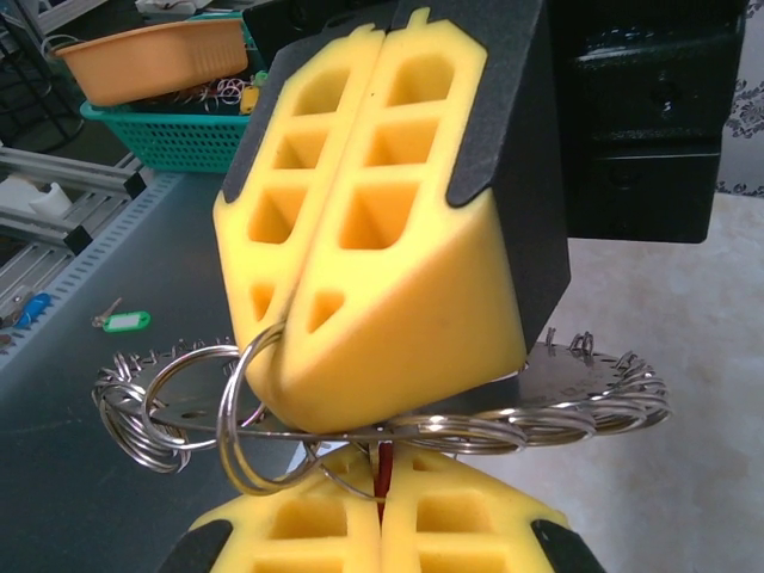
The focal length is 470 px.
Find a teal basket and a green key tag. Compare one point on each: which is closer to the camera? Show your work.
Teal basket: at (171, 142), depth ≈ 61.5 cm
Green key tag: at (131, 321), depth ≈ 49.9 cm
Compare the depths: 49.9 < 61.5
Closer to the camera: green key tag
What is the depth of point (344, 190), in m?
0.068
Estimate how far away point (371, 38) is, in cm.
8.2
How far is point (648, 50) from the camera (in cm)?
8.4
